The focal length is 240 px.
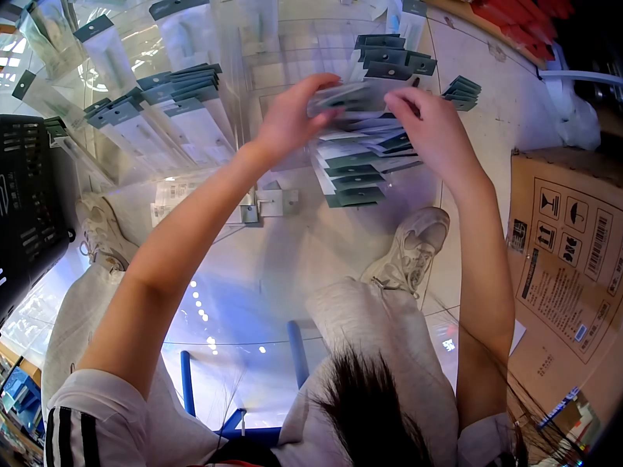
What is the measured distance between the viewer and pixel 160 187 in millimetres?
383

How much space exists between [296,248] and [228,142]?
24.6 centimetres

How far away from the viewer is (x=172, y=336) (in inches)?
20.23

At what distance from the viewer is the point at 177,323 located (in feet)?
1.66

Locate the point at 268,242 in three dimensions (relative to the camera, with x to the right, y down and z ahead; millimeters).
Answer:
(-84, 18, 465)

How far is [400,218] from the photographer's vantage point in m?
0.48

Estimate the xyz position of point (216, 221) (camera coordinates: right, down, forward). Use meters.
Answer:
(-0.105, -0.013, 0.252)

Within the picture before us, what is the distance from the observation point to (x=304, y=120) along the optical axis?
0.852 ft

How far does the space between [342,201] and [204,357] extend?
0.56 metres

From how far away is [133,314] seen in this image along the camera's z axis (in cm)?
15.4

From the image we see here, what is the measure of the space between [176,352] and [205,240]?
0.49 m

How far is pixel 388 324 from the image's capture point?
0.28 metres

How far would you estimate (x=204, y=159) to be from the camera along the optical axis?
362mm

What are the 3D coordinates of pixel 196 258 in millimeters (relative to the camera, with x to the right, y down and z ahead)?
(-125, 27, 239)

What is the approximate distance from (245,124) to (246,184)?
6.92 inches

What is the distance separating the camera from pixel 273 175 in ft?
1.38

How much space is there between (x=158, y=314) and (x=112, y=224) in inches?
13.05
